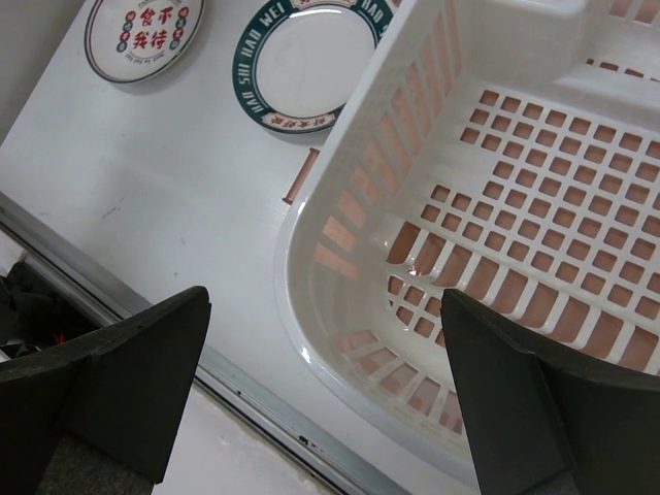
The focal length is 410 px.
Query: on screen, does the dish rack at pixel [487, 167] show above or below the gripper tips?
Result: above
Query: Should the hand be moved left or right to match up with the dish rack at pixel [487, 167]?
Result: right
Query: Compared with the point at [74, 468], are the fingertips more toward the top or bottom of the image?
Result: top
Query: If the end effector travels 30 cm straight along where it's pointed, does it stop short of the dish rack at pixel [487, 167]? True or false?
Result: false
